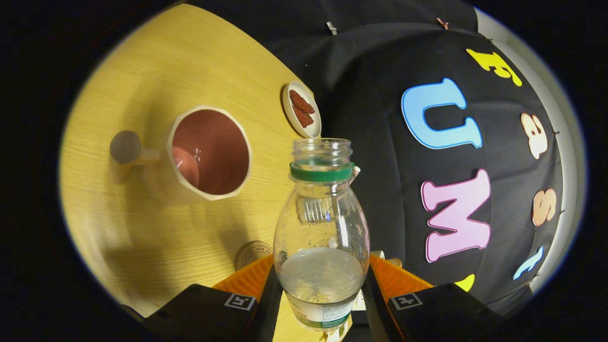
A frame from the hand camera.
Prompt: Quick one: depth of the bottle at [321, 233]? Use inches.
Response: 3.4 in

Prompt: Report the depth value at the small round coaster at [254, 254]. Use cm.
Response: 23.2 cm

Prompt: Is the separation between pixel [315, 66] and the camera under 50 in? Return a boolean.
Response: True

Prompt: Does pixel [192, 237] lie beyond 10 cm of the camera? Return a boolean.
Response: True

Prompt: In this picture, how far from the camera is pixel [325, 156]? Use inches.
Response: 3.4 in

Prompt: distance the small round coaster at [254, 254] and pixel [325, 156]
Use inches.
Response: 8.8 in

